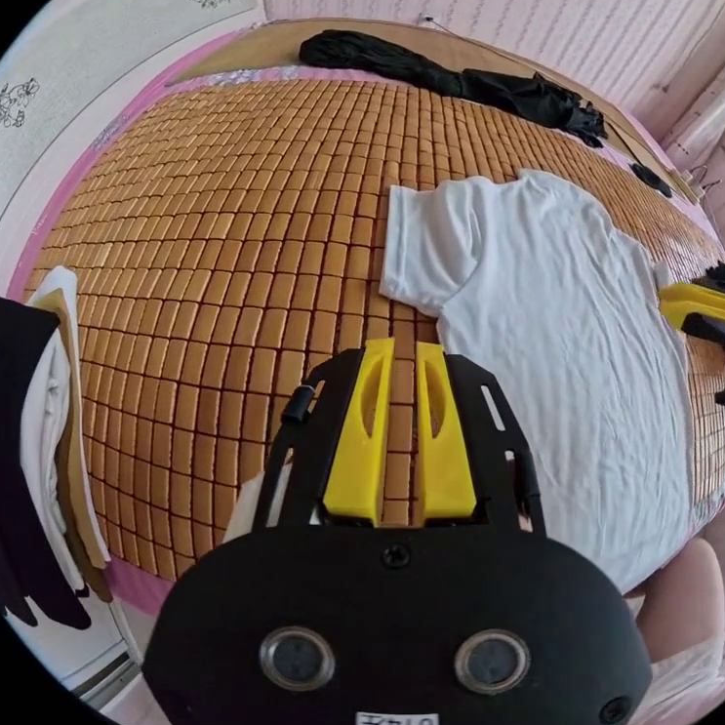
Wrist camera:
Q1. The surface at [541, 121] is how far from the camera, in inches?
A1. About 17.5 inches.

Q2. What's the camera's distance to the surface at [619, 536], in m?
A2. It's about 0.219 meters away.

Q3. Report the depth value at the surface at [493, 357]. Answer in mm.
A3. It's 275 millimeters away.

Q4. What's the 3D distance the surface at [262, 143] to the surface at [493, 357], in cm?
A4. It's about 48.2 centimeters.

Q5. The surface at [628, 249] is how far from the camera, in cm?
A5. Roughly 34.2 centimeters.

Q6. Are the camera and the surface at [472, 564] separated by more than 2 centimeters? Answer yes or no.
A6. Yes.

